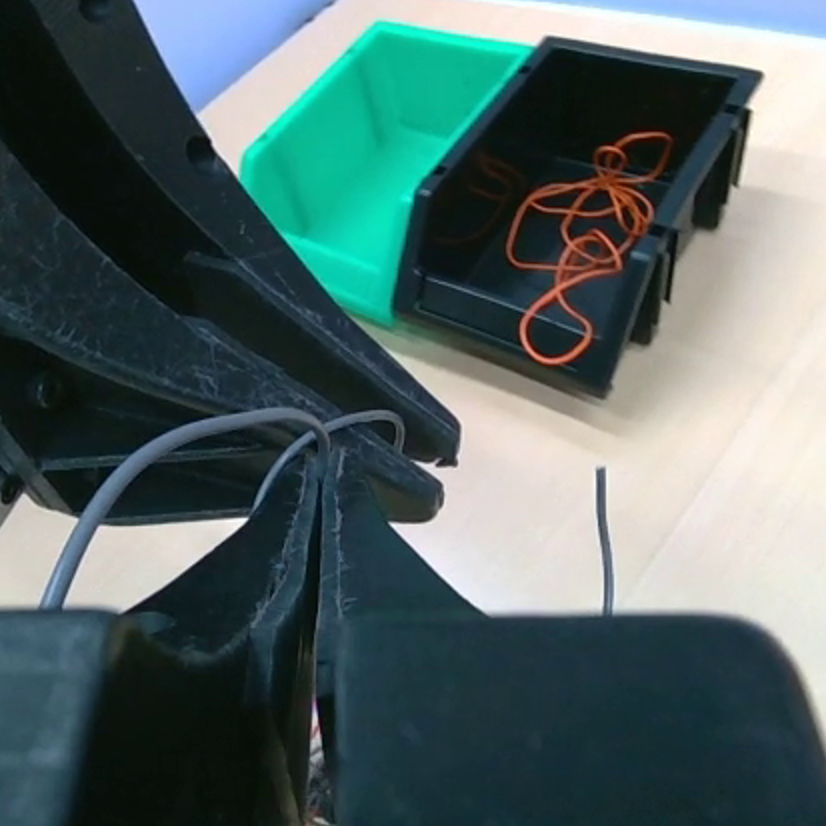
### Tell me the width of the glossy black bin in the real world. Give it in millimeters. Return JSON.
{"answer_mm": 123}

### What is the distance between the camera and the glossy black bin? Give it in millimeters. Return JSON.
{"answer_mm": 447}

